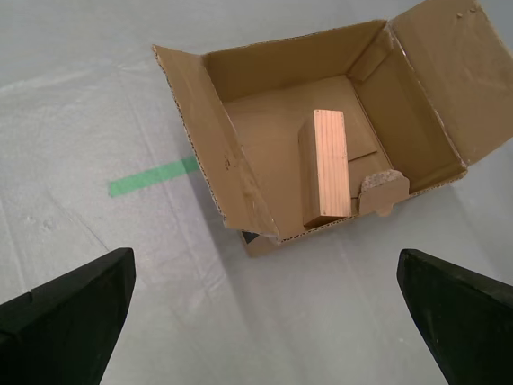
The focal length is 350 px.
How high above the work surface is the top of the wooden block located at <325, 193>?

The top of the wooden block located at <325, 193> is 69 millimeters above the work surface.

